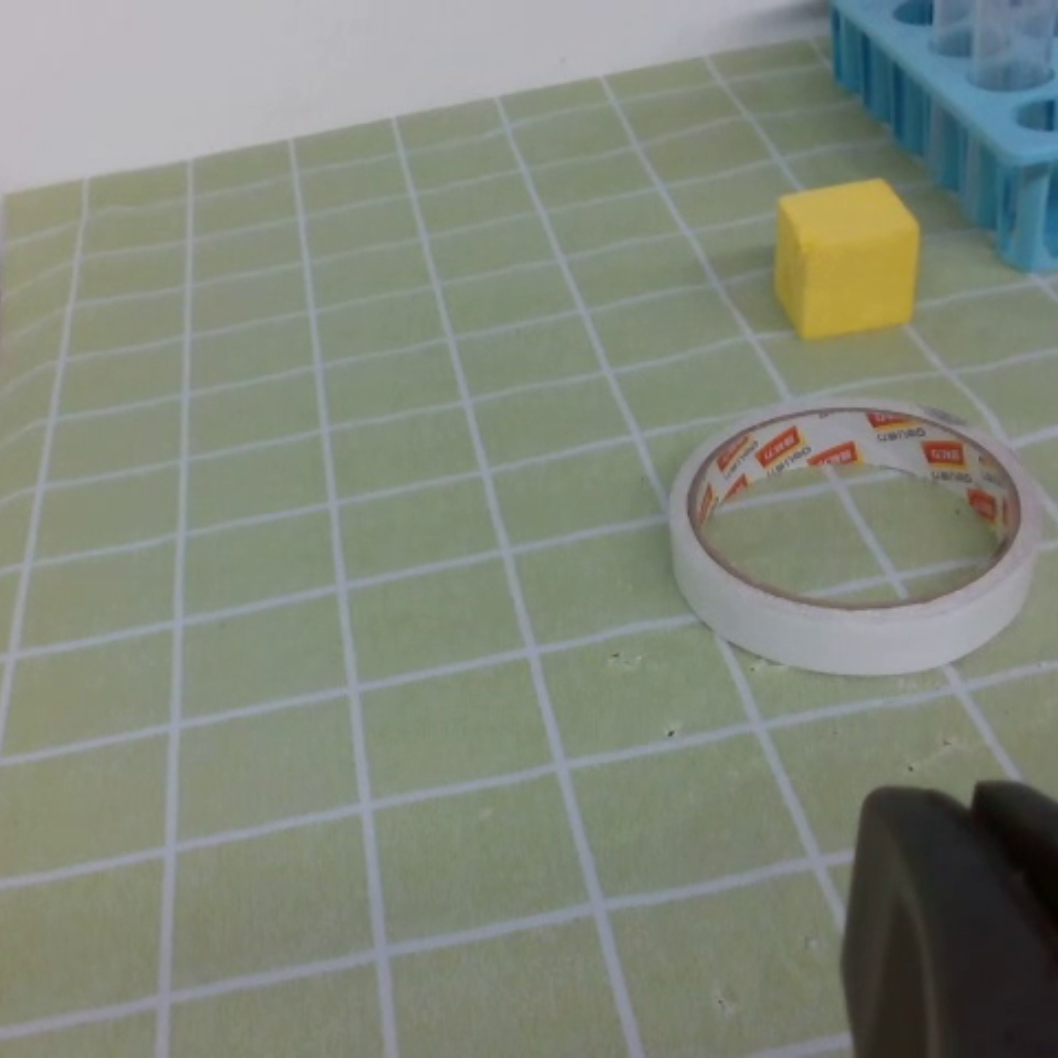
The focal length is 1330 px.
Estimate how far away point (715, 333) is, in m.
0.47
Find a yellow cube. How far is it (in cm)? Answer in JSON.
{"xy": [849, 241], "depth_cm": 43.3}
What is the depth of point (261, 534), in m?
0.42
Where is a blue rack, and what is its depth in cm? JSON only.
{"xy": [1045, 164], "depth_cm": 43.4}
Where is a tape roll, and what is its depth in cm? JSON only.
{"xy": [790, 629], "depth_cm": 33.8}
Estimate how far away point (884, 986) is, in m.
0.10
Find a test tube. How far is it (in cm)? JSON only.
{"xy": [1010, 56], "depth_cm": 47.6}
